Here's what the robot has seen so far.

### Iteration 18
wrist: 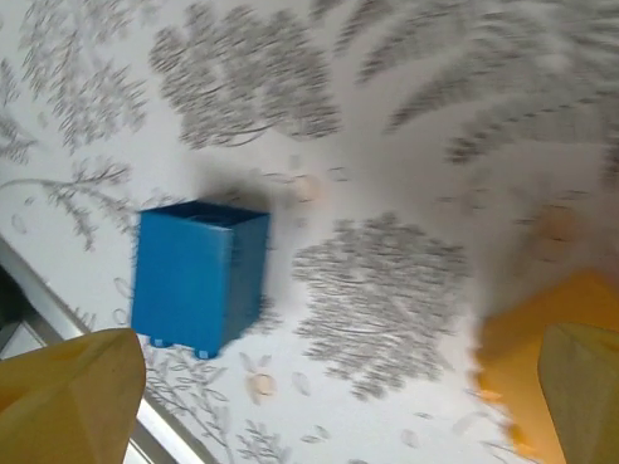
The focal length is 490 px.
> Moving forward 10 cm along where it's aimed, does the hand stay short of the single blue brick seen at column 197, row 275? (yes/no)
no

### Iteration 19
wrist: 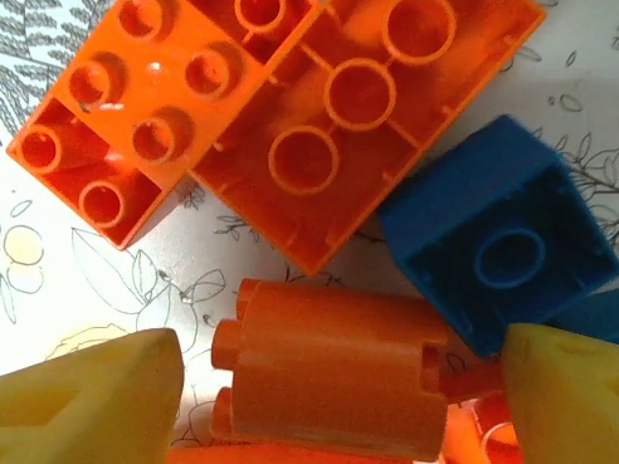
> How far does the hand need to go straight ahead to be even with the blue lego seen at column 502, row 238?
0.8 cm
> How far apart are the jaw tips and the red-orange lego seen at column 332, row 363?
0.7 cm
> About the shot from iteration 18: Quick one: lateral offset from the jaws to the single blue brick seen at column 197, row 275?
left by 4.2 cm
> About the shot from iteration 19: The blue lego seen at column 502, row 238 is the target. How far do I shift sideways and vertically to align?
right by 3.0 cm, up by 1.9 cm
